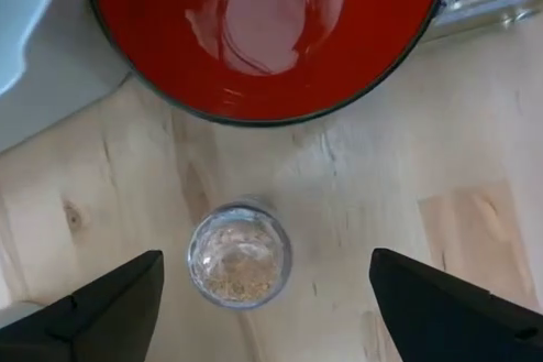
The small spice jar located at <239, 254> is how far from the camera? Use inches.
4.7 in
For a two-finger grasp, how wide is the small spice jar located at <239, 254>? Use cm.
3.7 cm
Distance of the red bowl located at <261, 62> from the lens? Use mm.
145 mm
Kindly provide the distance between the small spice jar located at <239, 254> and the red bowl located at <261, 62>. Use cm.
7.9 cm
